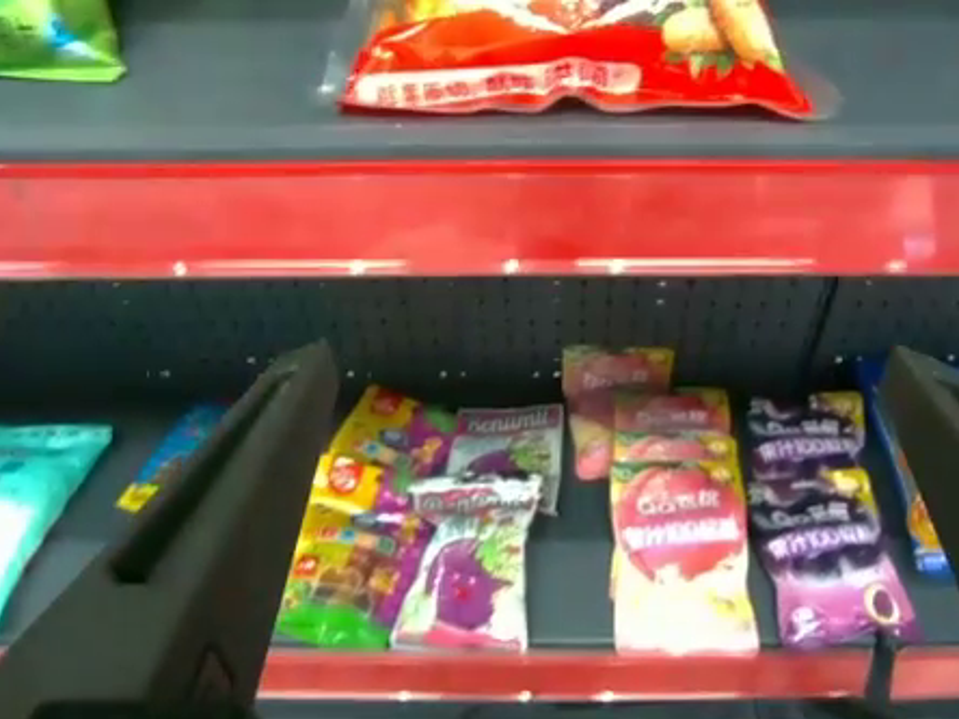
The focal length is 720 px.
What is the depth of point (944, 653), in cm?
55.4
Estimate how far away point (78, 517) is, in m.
0.625
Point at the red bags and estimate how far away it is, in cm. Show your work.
Location: (573, 55)
Endpoints: (358, 53), (785, 60)
Apparent span = √((785 - 358)² + (60 - 53)²) = 427 px
Actual span ≈ 15.8 cm
Depth = focal length · actual span / apparent span = 720 · 15.8 / 427 = 26.6 cm
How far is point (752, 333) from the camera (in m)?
0.691
